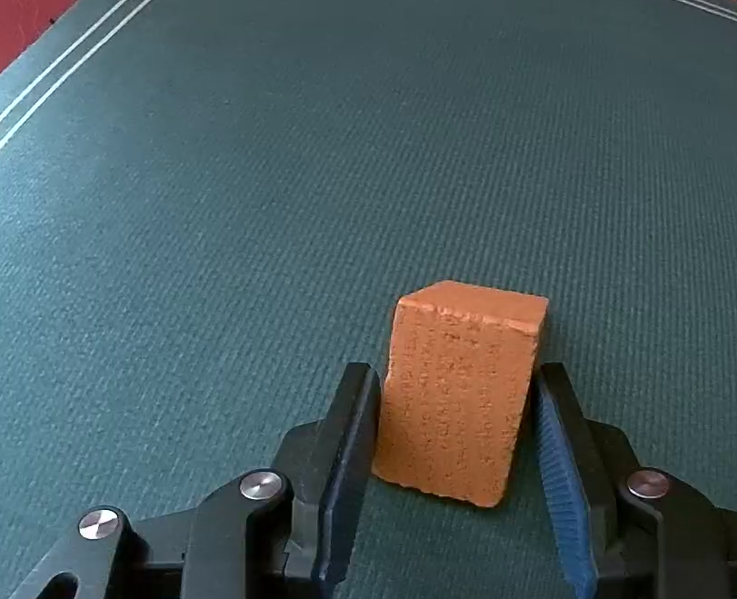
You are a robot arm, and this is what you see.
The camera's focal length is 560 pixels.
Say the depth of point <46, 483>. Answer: Along the camera's viewing axis, point <46, 483> is 115 millimetres out.
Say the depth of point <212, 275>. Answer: Along the camera's viewing axis, point <212, 275> is 150 millimetres out.
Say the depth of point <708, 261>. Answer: Along the camera's viewing axis, point <708, 261> is 157 millimetres out.
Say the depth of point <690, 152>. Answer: Along the camera's viewing axis, point <690, 152> is 188 millimetres out.
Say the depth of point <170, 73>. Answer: Along the camera's viewing axis, point <170, 73> is 205 millimetres out.
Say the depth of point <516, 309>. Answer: Along the camera's viewing axis, point <516, 309> is 116 millimetres out.
